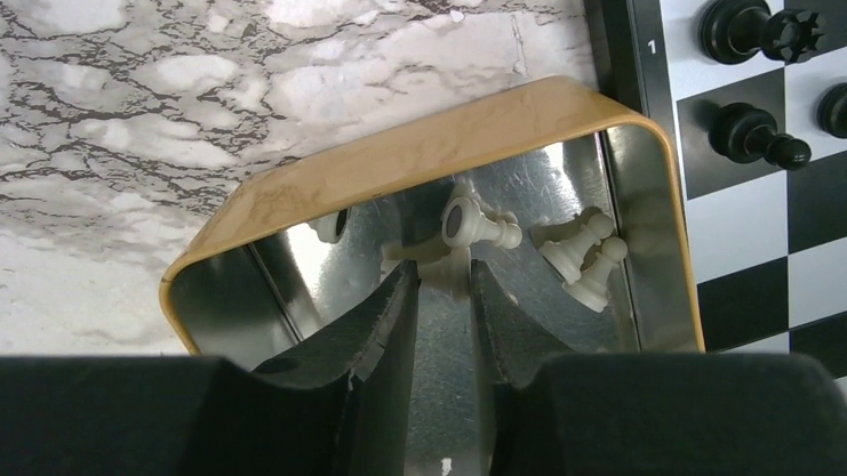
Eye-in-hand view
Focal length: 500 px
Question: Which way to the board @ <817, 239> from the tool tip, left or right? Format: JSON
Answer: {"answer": "right"}

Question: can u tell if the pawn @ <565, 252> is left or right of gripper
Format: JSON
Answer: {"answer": "right"}

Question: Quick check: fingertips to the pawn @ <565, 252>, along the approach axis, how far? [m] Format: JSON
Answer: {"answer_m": 0.005}

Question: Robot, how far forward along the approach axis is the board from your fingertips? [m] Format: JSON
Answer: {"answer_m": 0.012}

